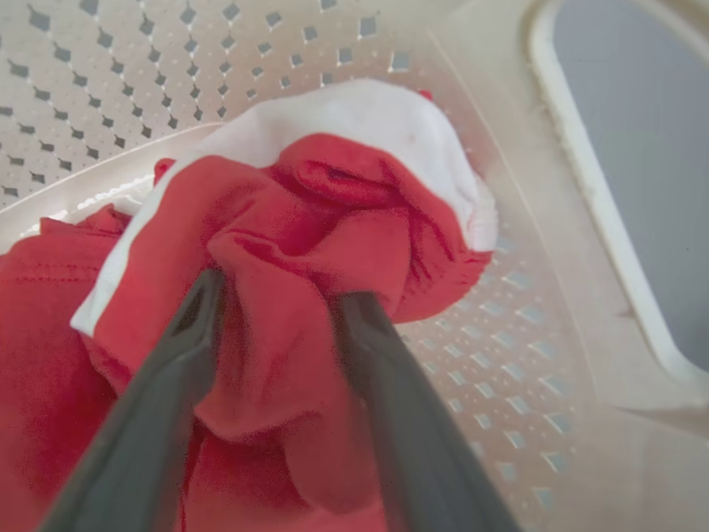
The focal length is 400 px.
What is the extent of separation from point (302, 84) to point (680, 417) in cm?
16.3

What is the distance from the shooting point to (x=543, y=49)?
101 millimetres

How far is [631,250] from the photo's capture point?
0.376 feet

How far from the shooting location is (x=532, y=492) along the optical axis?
0.157 meters

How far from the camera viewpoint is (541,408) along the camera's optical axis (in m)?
0.160

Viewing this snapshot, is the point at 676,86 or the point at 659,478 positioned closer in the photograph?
the point at 676,86

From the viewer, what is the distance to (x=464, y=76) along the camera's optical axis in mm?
120

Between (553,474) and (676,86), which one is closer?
(676,86)

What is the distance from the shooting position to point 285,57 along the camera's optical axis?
0.479 ft

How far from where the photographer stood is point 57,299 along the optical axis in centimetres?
12.1

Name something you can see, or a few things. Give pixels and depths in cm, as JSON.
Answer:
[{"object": "handle", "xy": [603, 215], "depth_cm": 11.6}]

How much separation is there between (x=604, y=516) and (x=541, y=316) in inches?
2.50

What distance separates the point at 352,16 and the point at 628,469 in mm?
161

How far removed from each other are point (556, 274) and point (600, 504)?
2.92 inches

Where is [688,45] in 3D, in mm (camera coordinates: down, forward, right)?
(-44, 86, 66)

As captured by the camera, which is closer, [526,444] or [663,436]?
[663,436]

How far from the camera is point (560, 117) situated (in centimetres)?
10.9

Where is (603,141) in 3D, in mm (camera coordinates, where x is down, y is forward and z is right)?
(-30, 106, 60)
